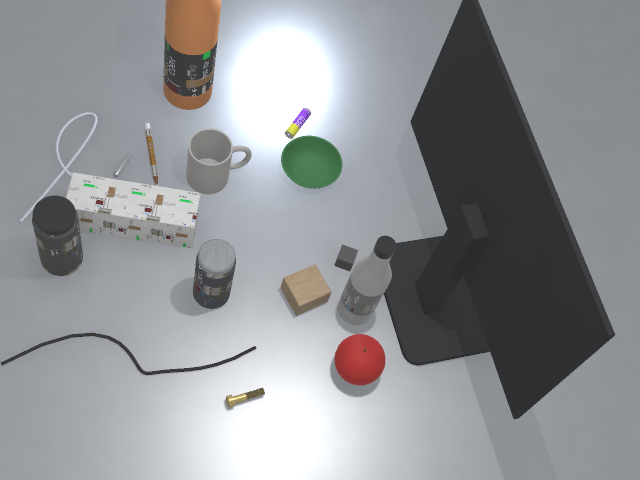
Input: Let me know the depth of the bolt @ (244, 397).
Output: I'd estimate 1.45m.
Input: Report the depth value at the cube @ (346, 258).
Output: Roughly 1.58m from the viewpoint.
Input: At what distance from the camera does the spot at (471, 53) appear?
Output: About 1.32m from the camera.
Input: depth check: the spot at (527, 198) vs the mug @ (212, 152), which is farther
Output: The farther one is the mug @ (212, 152).
Input: How far into the scene is the spot at (190, 65), counting from the camera?
Output: About 1.59m from the camera.
Input: please estimate depth for the spot at (495, 26)
Output: 1.91m or so.
Input: In this picture, how far from the camera is the spot at (195, 409)?
Output: The spot at (195, 409) sits about 1.45m away.
Input: Determine the distance from the mug @ (212, 152) to the bolt @ (244, 397).
Output: I'd say 0.44m.
